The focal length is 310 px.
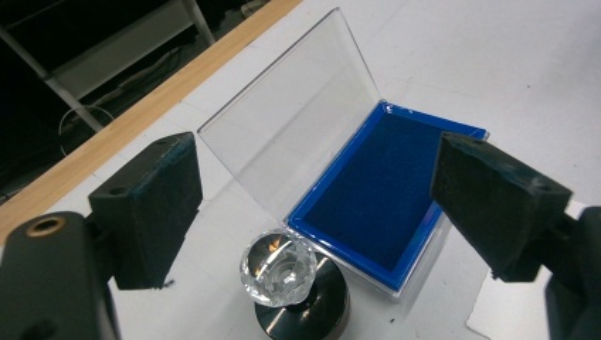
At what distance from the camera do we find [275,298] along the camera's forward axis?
13.0 centimetres

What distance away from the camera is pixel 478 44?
301 millimetres

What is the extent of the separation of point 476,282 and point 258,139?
153 millimetres

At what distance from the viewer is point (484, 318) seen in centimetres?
16.1

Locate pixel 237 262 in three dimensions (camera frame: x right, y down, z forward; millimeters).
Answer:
(-44, 64, 215)

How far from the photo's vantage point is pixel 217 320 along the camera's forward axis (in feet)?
0.630

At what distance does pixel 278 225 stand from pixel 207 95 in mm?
201

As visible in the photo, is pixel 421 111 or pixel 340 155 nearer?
pixel 340 155

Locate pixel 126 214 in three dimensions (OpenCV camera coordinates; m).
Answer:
(-0.037, 0.009, 0.066)

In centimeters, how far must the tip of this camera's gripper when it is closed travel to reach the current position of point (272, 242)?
5.0

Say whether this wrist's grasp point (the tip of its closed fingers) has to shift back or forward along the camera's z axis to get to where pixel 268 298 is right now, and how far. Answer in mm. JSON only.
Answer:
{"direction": "forward", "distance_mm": 22}

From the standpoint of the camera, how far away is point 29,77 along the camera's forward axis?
1.216 m

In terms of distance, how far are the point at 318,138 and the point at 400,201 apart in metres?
0.075

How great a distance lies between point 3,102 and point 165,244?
1.617 meters

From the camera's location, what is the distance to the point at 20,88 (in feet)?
3.990

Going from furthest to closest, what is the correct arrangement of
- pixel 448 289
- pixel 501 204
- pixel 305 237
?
pixel 305 237, pixel 448 289, pixel 501 204

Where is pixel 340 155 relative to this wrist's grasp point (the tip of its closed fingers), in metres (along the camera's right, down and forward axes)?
(0.025, -0.007, 0.123)

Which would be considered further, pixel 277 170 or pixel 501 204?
pixel 277 170

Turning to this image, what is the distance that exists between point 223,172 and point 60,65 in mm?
1437

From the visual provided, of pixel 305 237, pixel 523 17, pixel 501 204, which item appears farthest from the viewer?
pixel 523 17

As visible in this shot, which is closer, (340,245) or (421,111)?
(340,245)

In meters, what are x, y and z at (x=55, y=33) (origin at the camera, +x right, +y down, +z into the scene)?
(-0.982, -0.551, 1.223)

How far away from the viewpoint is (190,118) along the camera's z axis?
333 millimetres

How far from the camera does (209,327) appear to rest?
7.51 inches

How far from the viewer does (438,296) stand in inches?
6.80

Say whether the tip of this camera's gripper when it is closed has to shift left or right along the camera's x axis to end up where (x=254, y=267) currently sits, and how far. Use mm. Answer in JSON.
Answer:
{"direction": "left", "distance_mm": 25}

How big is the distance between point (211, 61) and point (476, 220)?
42.4 centimetres
